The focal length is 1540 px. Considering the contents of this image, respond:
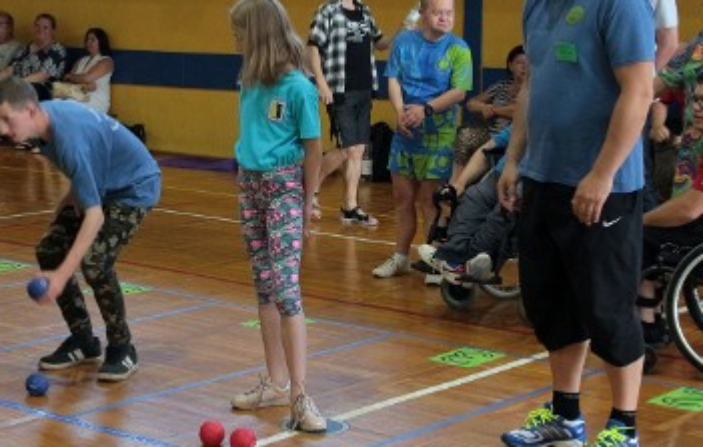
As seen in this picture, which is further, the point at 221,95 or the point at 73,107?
the point at 221,95

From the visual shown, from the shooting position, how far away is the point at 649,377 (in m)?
6.03

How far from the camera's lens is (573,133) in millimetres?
4513

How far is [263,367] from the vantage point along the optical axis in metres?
6.05

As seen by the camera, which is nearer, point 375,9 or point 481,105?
point 481,105

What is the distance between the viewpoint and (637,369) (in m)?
4.74

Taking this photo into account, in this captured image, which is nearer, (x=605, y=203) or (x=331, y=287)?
(x=605, y=203)

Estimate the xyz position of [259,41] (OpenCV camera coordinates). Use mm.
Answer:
(-300, -594, 5011)

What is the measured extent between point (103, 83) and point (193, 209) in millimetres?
3862

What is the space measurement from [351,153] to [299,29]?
339cm

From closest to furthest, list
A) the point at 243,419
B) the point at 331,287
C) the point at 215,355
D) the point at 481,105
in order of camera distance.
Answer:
the point at 243,419, the point at 215,355, the point at 331,287, the point at 481,105

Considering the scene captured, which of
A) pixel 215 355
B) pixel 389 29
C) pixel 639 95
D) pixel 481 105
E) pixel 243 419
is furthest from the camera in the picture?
pixel 389 29

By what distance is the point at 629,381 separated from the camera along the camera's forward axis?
4740mm

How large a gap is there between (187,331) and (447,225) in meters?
1.49

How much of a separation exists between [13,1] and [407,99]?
7984mm

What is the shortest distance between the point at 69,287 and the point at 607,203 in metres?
2.30

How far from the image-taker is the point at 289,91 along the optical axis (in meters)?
5.06

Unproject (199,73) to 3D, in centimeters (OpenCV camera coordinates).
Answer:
(-134, -133, 1356)

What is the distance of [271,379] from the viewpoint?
214 inches

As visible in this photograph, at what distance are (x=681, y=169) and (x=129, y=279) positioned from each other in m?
2.85

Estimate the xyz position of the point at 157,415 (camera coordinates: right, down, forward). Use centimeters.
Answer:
(-67, 67, 535)

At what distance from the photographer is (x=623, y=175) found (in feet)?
14.8

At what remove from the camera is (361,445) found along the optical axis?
5034 millimetres
